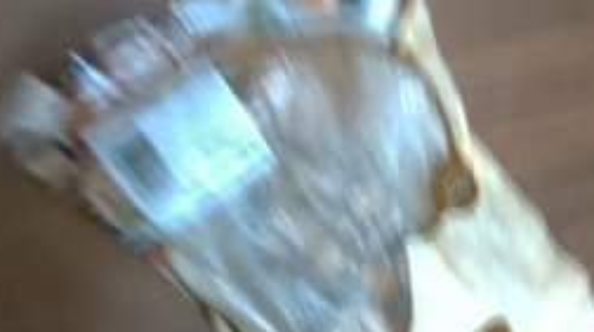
Edge to edge, how wide is the white barcode label? The breadth of the white barcode label is about 4.9cm.
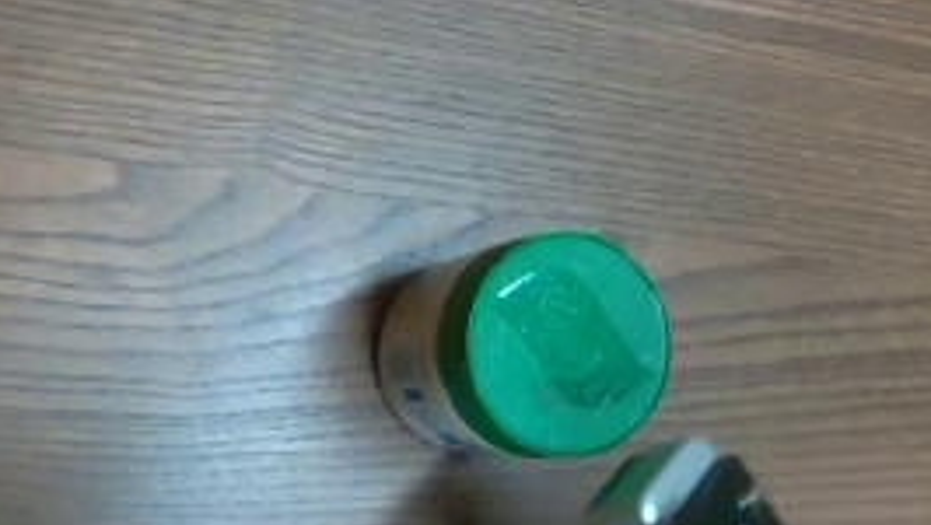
Edge to edge, how wide is the green-lidded jar? The breadth of the green-lidded jar is about 6.1cm.
